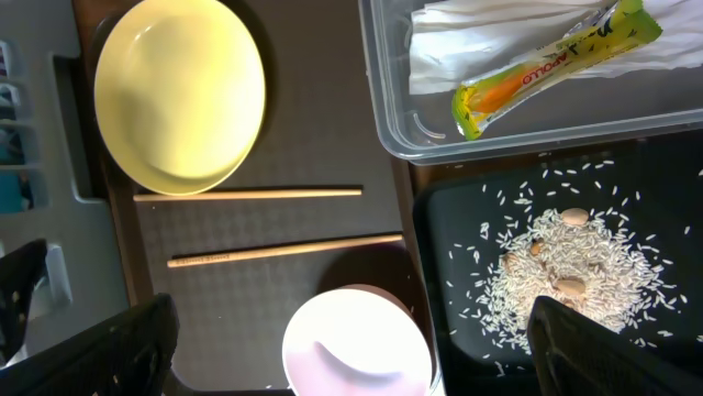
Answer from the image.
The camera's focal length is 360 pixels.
Determine whether the spot at pixel [108, 23] or the spot at pixel [499, 277] is closer to the camera.
The spot at pixel [499, 277]
Determine whether the spot at pixel [536, 317] or the spot at pixel [269, 370] is closer to the camera.
The spot at pixel [536, 317]
Can you tell how far the spot at pixel [339, 350] is from the camera? (in centimetres)
32.5 centimeters
Let me know the depth of the spot at pixel [377, 189]. (in centimetres)
31.0 centimeters
What's the camera's distance to the spot at pixel [428, 325]? (in centimetres)
30.9 centimeters
